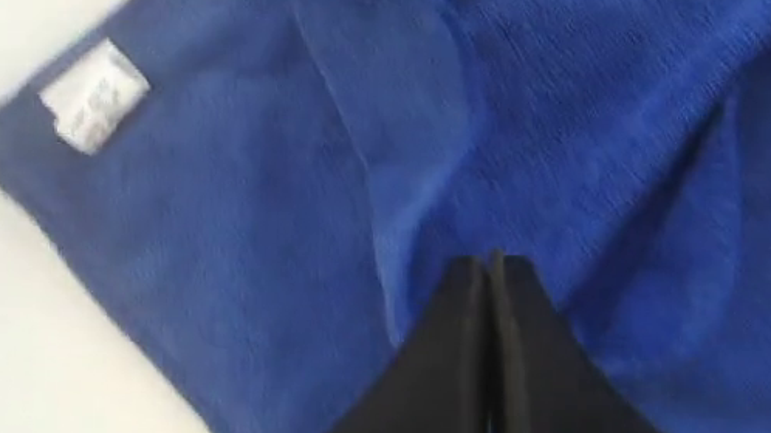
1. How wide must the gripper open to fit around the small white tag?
0.9 inches
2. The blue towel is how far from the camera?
9.2 inches
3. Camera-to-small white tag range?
9.6 inches
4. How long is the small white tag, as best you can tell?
1.3 inches
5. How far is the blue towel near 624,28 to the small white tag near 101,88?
6.5 inches
